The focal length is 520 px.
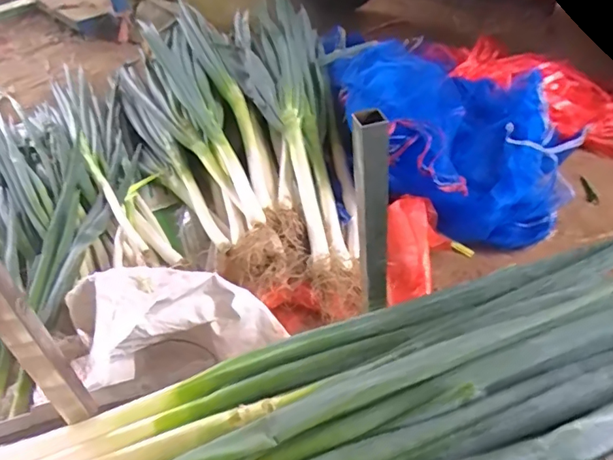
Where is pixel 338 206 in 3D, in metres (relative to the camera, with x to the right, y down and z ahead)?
(0.062, -0.045, 1.009)

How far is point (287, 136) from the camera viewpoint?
108.1cm

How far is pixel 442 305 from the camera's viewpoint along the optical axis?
0.56 metres

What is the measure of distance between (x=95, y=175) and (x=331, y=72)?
0.62 metres

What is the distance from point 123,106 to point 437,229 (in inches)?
34.77

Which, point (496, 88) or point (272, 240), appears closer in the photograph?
point (272, 240)

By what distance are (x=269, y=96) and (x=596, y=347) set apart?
93.2 cm

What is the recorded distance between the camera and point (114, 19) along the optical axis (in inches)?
70.39

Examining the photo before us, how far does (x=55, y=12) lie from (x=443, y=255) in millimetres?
1661

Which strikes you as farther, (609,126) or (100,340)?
(609,126)

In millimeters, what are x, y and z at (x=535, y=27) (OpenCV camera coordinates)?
(771, -681, 1741)

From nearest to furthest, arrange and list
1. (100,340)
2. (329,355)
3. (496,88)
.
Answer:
(329,355), (100,340), (496,88)

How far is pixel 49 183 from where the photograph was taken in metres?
1.13

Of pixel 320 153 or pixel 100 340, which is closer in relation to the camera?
pixel 100 340

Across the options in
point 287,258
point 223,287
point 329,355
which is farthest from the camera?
point 287,258

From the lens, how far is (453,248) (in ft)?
3.18

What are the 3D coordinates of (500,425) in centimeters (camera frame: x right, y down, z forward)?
(14.4, 14.5, 38.4)

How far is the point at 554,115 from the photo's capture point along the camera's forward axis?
3.934ft

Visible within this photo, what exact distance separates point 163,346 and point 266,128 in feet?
1.88

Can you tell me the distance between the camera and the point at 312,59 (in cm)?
131.4

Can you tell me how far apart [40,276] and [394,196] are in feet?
2.17

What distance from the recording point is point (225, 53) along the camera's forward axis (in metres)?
1.41

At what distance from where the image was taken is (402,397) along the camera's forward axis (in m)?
0.42
